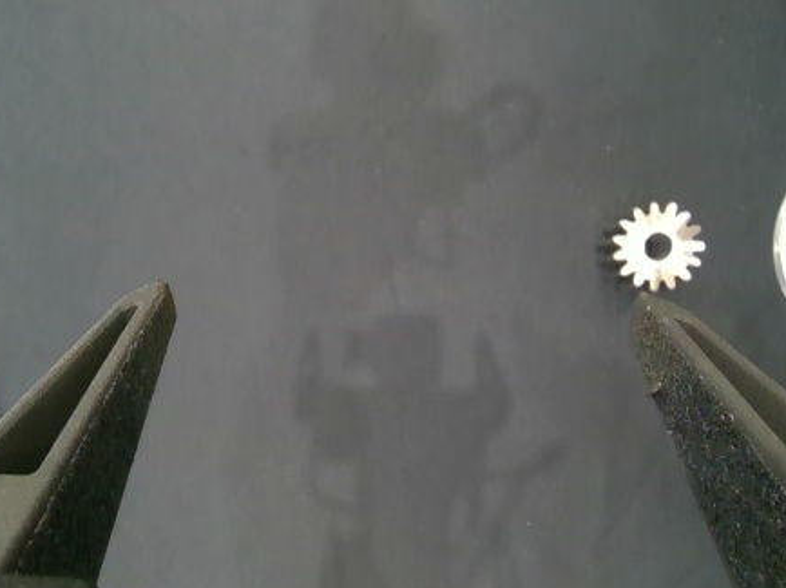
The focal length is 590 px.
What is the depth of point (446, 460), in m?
0.38
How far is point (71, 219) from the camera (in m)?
0.39
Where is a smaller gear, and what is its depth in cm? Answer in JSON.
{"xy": [656, 245], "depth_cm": 35.3}
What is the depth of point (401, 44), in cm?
37.0
